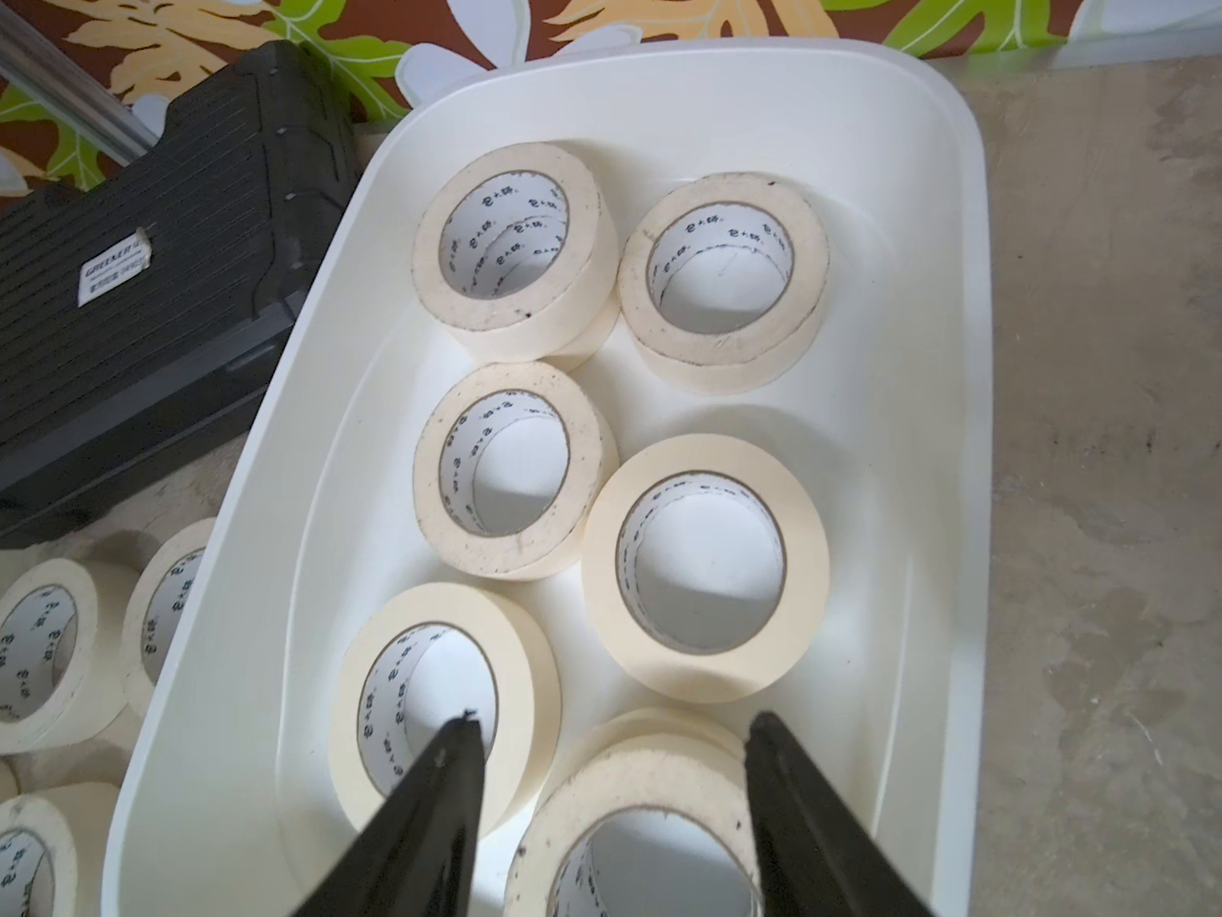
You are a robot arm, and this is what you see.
How wide is the tape roll at pixel 749,639 from the gripper's point of view? Round it.
4 inches.
Compute the depth of the tape roll at pixel 749,639 in camera coordinates. Round it.
9 inches.
